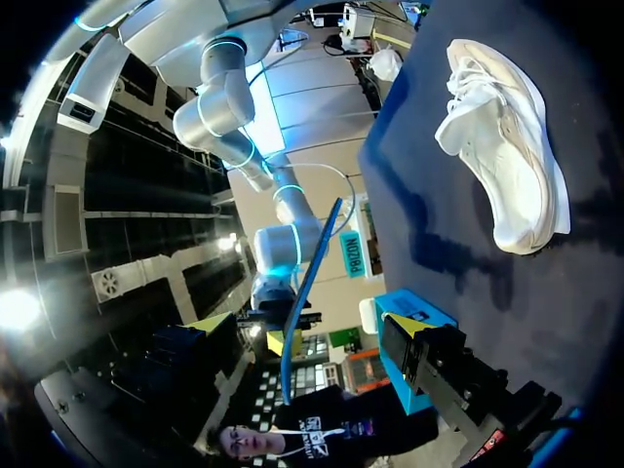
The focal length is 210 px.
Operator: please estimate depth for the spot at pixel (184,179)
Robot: 17.6 feet.
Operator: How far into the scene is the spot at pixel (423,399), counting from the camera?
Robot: 1.3 feet.
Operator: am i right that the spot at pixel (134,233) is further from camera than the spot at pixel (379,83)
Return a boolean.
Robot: True
